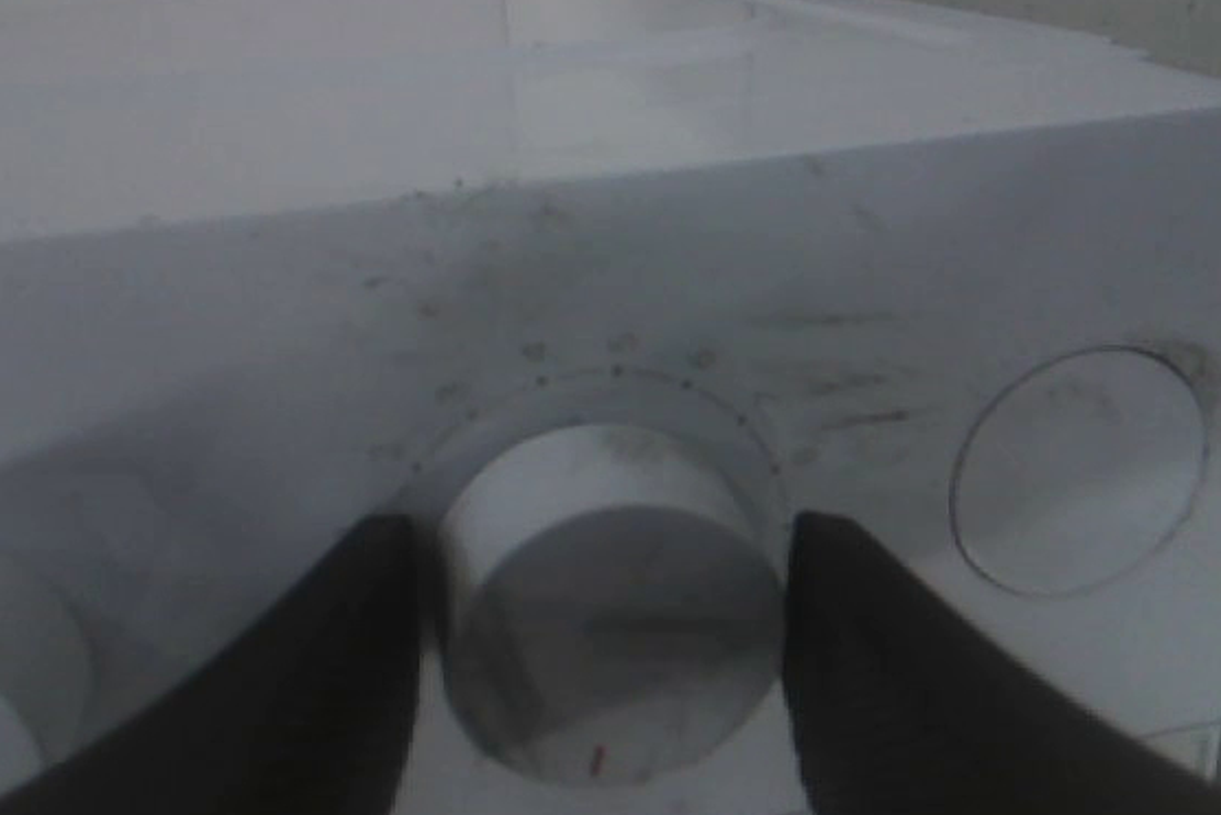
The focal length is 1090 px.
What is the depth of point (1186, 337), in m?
0.139
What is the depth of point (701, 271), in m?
0.123
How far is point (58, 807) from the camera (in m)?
0.067
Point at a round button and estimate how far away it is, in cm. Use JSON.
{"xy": [1079, 471], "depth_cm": 14.2}
